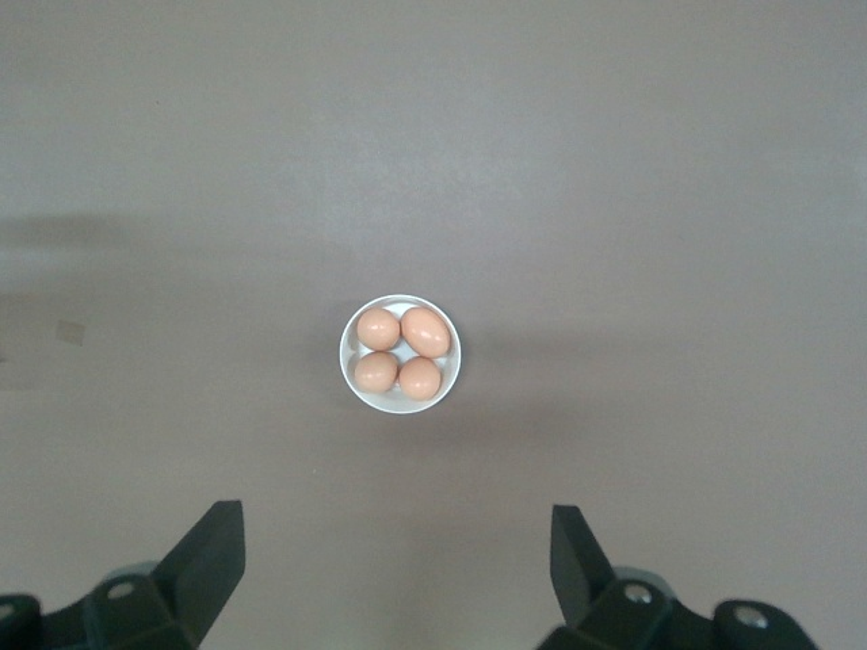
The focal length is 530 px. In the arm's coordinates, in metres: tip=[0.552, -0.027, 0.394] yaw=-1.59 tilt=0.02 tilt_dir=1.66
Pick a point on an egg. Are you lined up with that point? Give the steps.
Egg: pixel (423, 328)
Where the gripper would land: (430, 345)
Offset right in the image ≈ -0.006 m
Offset up in the image ≈ 0.018 m
Image right, in the arm's axes = (cos(yaw), sin(yaw)) = (cos(-1.59), sin(-1.59)) = (-0.019, -1.000)
Image up, in the arm's axes = (-sin(yaw), cos(yaw)) = (1.000, -0.019)
Move = offset right × image right + offset up × image up = -0.006 × (-0.019, -1.000) + 0.018 × (1.000, -0.019) = (0.018, 0.006) m
New position = tip + move = (0.552, -0.027) + (0.018, 0.006) = (0.570, -0.021) m
Length of the move = √(0.018² + 0.006²) = 0.019 m
Lined up (within 0.02 m)? 0.019 < 0.02, so yes
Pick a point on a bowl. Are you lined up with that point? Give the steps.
Bowl: pixel (393, 400)
Where the gripper would land: (430, 345)
Offset right in the image ≈ -0.038 m
Offset up in the image ≈ -0.056 m
Image right, in the arm's axes = (cos(yaw), sin(yaw)) = (cos(-1.59), sin(-1.59)) = (-0.019, -1.000)
Image up, in the arm's axes = (-sin(yaw), cos(yaw)) = (1.000, -0.019)
Move = offset right × image right + offset up × image up = -0.038 × (-0.019, -1.000) + (-0.056) × (1.000, -0.019) = (-0.055, 0.039) m
New position = tip + move = (0.552, -0.027) + (-0.055, 0.039) = (0.497, 0.012) m
Length of the move = √((-0.055)² + 0.039²) = 0.067 m
Lined up (within 0.02 m)? 0.067 ≥ 0.02, so no
